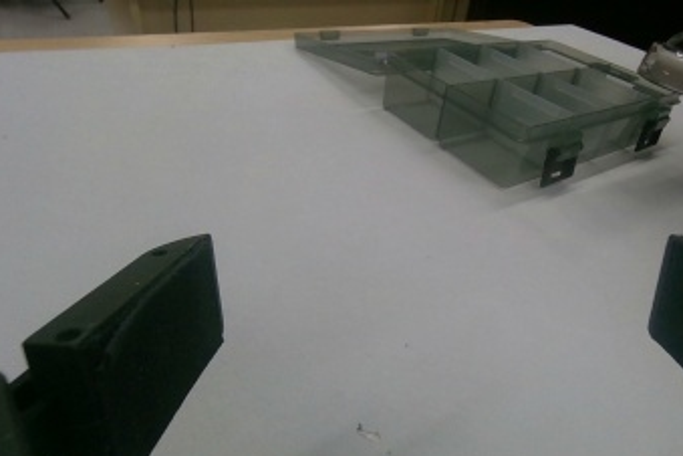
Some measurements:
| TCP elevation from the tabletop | 0.063 meters |
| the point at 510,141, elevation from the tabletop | 0.030 meters |
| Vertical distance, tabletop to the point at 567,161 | 0.018 meters |
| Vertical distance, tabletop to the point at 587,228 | 0.000 meters |
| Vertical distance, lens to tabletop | 0.134 meters |
